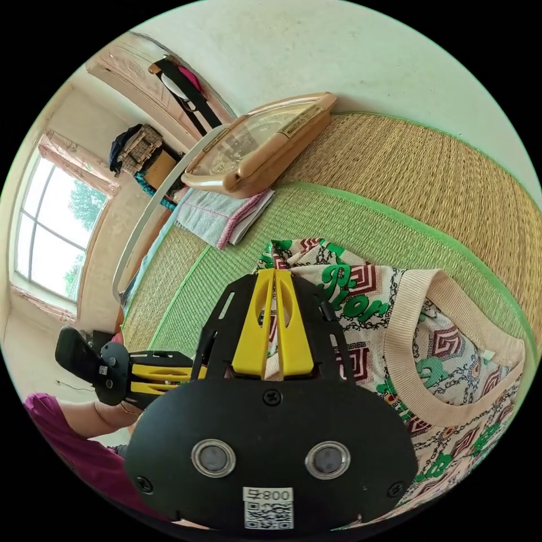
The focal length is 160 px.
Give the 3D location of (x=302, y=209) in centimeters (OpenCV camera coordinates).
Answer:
(2.1, -4.4, 9.9)

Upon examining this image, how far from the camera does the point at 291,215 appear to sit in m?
0.102

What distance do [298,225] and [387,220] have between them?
0.176ft

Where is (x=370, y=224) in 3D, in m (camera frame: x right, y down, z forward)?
(0.056, -0.028, 0.075)

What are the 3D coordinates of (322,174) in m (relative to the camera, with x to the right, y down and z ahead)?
(0.040, -0.077, 0.103)

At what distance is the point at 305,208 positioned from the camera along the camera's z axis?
98mm

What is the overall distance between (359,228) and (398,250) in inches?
0.97

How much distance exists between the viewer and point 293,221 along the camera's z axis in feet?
0.330

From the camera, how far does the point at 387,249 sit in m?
0.066

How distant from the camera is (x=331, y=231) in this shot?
0.280 ft

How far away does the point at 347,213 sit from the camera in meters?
0.083

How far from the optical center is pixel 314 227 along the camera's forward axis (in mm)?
92

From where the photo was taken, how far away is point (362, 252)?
0.073m

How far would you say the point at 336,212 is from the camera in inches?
3.40
